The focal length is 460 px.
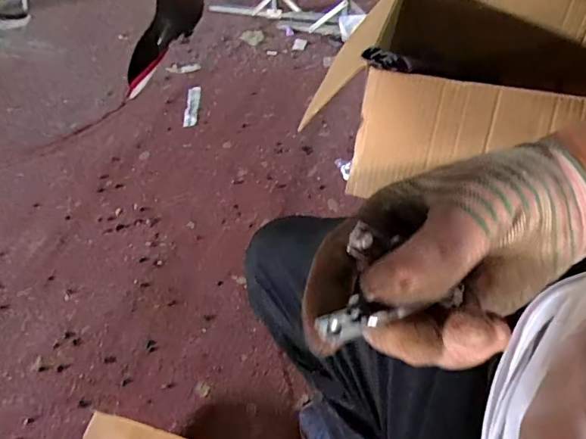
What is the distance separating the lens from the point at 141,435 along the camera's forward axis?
0.766 m

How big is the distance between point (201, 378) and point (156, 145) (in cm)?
79.1

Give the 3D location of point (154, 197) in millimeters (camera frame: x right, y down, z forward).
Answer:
(-376, -59, 1250)

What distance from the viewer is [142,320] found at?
0.999m

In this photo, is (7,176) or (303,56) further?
(303,56)

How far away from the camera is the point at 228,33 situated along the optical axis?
202.0 centimetres

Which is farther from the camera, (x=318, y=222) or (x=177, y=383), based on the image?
(x=177, y=383)

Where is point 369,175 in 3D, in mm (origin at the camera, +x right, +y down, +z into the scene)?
(94, -55, 566)

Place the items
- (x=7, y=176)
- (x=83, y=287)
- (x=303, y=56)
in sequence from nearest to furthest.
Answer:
(x=83, y=287)
(x=7, y=176)
(x=303, y=56)

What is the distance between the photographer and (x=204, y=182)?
1.289m

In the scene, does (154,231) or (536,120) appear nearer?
(536,120)

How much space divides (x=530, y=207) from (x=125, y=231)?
1111 millimetres

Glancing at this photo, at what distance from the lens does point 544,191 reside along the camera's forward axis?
207 millimetres

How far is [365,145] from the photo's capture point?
556 mm

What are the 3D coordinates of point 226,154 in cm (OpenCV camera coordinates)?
(-19.7, -19.3, 136.8)

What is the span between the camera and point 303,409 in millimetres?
826

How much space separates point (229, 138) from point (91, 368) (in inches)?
30.07

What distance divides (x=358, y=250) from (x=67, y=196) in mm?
1237

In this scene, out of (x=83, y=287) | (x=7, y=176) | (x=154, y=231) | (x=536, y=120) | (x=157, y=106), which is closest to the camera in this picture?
(x=536, y=120)

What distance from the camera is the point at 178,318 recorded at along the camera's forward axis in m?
1.001

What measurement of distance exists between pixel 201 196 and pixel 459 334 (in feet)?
3.625

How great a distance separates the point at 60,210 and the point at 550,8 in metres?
1.186

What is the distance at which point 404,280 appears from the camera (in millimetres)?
186
